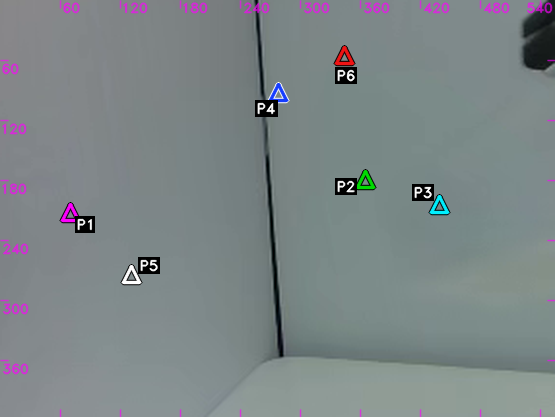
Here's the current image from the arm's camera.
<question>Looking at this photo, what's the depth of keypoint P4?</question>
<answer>33.9 inches</answer>
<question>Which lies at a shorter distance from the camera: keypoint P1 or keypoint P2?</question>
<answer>keypoint P1</answer>
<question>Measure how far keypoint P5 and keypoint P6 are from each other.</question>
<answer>9.7 inches</answer>
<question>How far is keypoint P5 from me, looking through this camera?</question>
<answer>27.0 inches</answer>
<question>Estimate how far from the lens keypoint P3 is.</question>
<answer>33.2 inches</answer>
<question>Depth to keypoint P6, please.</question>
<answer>32.9 inches</answer>
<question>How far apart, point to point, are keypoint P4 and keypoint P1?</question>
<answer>10.9 inches</answer>
